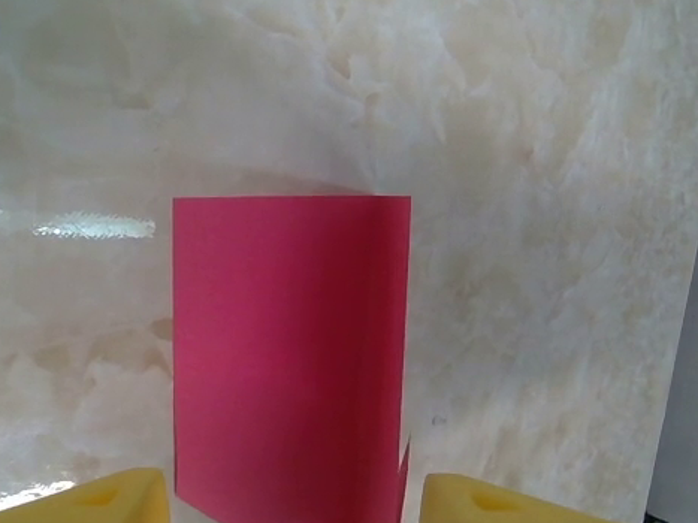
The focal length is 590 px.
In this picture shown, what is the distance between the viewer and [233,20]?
186 mm

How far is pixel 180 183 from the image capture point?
0.590 ft

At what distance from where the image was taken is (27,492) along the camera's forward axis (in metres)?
0.158

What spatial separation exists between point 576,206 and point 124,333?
314 millimetres

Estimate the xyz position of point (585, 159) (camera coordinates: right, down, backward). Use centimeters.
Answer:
(15.1, -6.5, -39.5)

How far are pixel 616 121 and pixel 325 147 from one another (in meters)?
0.280

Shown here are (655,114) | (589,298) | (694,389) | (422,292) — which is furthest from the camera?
(694,389)

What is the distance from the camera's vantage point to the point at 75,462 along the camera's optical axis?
0.549 feet

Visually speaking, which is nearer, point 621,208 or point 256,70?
point 256,70

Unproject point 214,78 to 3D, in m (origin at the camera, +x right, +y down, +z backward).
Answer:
(-0.042, -0.057, -0.183)

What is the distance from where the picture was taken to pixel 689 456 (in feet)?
2.363

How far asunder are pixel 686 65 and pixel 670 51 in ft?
0.148

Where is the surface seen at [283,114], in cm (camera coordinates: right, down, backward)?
(-2.3, -5.1, -20.6)

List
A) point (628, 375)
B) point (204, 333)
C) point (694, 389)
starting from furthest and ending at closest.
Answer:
point (694, 389)
point (628, 375)
point (204, 333)

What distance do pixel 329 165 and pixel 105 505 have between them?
170 millimetres

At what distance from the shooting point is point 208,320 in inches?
6.93

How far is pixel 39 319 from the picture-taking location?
153mm

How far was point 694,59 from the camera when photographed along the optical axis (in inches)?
20.43

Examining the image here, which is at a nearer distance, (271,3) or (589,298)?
(271,3)

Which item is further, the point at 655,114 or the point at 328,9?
the point at 655,114

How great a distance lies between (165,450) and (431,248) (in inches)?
6.05

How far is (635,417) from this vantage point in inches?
22.57

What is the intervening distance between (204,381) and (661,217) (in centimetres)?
47.3
